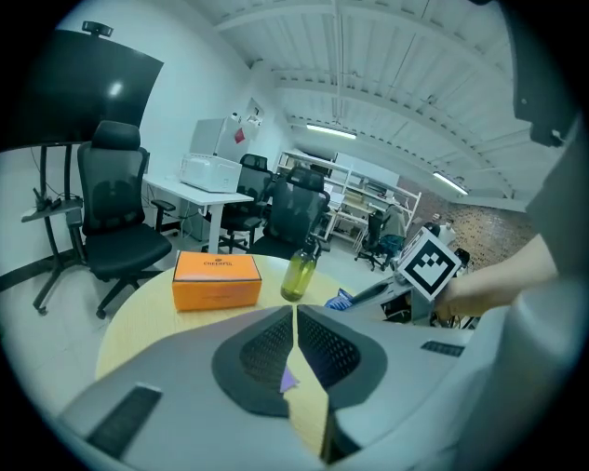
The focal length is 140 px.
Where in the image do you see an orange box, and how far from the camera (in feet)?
(x=219, y=279), 0.8 ft

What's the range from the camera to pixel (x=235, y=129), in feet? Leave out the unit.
5.5

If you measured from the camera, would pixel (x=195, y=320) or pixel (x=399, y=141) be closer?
pixel (x=195, y=320)

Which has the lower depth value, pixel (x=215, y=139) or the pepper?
pepper not found

